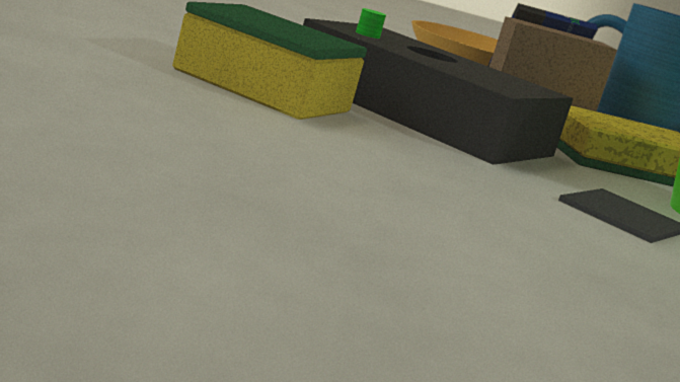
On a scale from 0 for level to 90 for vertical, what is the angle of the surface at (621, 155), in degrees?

90

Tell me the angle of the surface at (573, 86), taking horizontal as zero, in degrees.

90

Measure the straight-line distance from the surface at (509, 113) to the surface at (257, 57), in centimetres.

14

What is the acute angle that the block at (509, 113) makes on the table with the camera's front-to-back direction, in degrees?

56

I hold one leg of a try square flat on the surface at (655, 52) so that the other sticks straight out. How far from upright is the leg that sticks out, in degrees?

90

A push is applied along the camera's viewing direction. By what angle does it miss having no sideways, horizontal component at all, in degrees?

73

